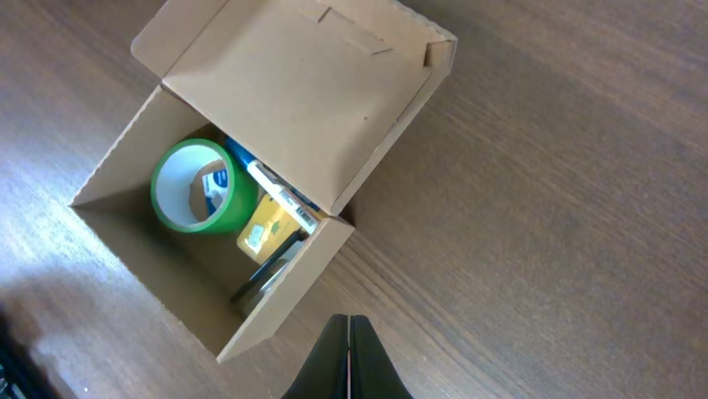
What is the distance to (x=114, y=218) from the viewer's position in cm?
33.2

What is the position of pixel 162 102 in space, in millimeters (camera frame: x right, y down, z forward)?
(-165, -84, 312)

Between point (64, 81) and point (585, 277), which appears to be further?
point (64, 81)

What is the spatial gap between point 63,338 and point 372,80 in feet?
1.448

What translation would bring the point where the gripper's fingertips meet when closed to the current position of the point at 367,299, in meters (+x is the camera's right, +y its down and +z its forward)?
(0.016, 0.061, 0.247)

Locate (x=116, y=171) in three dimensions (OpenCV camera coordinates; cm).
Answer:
(-20.9, -2.4, 31.8)

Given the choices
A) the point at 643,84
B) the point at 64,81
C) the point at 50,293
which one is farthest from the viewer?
the point at 64,81

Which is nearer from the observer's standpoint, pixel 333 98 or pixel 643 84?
pixel 333 98

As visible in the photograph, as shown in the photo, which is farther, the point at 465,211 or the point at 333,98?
the point at 465,211

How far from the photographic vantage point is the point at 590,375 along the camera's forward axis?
0.296 m

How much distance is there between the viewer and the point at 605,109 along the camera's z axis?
32.4cm

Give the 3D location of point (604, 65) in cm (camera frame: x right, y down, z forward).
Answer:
(23.5, -12.3, 32.9)

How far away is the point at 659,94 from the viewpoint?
0.316 metres

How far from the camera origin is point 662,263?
0.298m

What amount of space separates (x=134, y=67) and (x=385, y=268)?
38.8 cm

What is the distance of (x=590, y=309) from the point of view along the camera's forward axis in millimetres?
303

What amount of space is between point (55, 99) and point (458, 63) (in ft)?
1.623

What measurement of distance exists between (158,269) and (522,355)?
0.325m

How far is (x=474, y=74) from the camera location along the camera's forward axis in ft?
1.156

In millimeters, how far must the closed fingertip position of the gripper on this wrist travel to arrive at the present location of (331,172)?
178

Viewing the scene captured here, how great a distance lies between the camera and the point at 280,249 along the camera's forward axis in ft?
1.089

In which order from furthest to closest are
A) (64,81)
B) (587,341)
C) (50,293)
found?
(64,81), (50,293), (587,341)

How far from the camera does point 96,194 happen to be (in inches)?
12.44

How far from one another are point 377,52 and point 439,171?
128 mm

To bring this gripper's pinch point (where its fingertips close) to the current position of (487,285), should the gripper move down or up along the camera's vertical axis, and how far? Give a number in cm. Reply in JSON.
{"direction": "down", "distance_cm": 4.3}

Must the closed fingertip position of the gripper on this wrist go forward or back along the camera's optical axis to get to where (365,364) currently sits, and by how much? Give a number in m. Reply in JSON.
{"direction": "back", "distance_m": 0.028}

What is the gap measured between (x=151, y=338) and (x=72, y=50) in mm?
381
